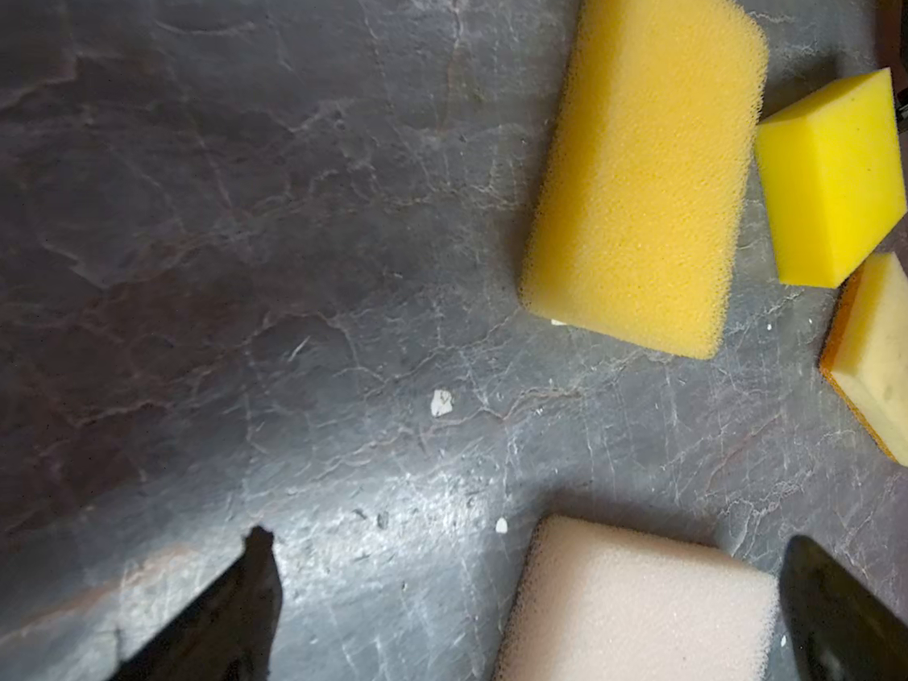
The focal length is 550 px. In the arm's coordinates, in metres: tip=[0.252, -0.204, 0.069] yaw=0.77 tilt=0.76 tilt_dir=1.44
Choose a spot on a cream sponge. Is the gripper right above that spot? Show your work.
Cream sponge: pixel (634, 624)
Where the gripper would land: (385, 464)
Gap right in the image ≈ 0.068 m
Gap up in the image ≈ -0.053 m
Image right, in the arm's axes = (cos(yaw), sin(yaw)) = (cos(0.77), sin(0.77)) = (0.718, 0.696)
Image up, in the arm's axes = (-sin(yaw), cos(yaw)) = (-0.696, 0.718)
Move = gap right × image right + gap up × image up = 0.068 × (0.718, 0.696) + (-0.053) × (-0.696, 0.718) = (0.086, 0.009) m
New position = tip + move = (0.252, -0.204) + (0.086, 0.009) = (0.338, -0.195) m
Length of the move = √(0.086² + 0.009²) = 0.086 m
Lined up (within 0.02 m)? 0.086 ≥ 0.02, so no
